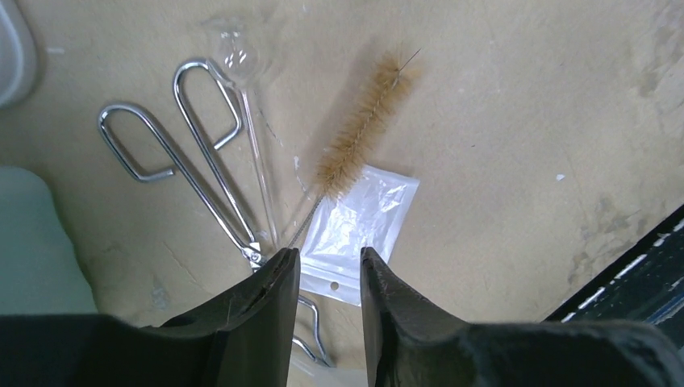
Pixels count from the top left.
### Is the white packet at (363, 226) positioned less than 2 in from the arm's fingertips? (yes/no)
No.

